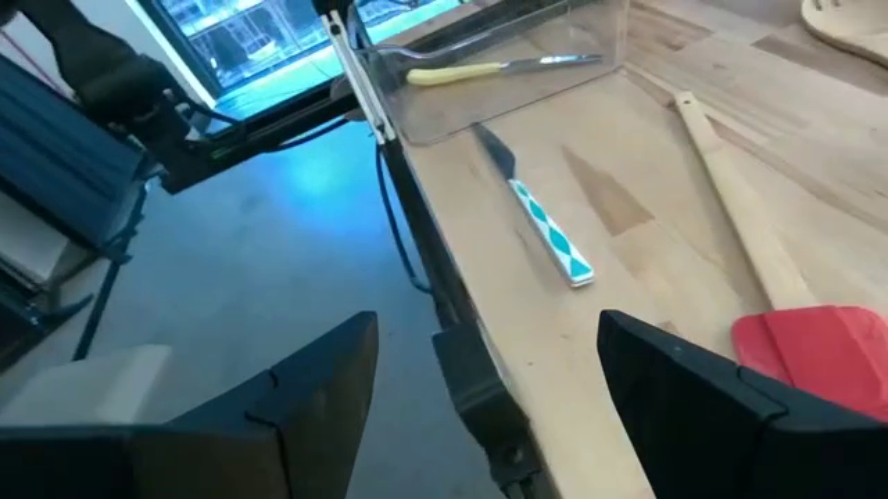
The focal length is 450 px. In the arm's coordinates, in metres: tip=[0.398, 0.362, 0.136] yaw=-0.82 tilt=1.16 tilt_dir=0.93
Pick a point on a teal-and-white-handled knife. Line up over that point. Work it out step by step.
Teal-and-white-handled knife: at (554, 233)
Going straight down, the gripper lands at: (593, 492)
Gap right in the image: about 0.009 m, after correcting for the viewing angle (in raw pixels, the point is left of the landing spot)
Gap up in the image: about 0.155 m
Image right, in the arm's axes = (cos(yaw), sin(yaw)) = (cos(-0.82), sin(-0.82)) = (0.682, -0.731)
Image up, in the arm's axes = (-sin(yaw), cos(yaw)) = (0.731, 0.682)
Move = gap right * image right + gap up * image up = 0.009 * (0.682, -0.731) + 0.155 * (0.731, 0.682) = (0.119, 0.099) m
New position = tip + move = (0.398, 0.362) + (0.119, 0.099) = (0.517, 0.461) m
Distance to move = sqrt(0.119^2 + 0.099^2) = 0.155 m
Lined up before the move (within 0.02 m)? 0.155 >= 0.02, so no
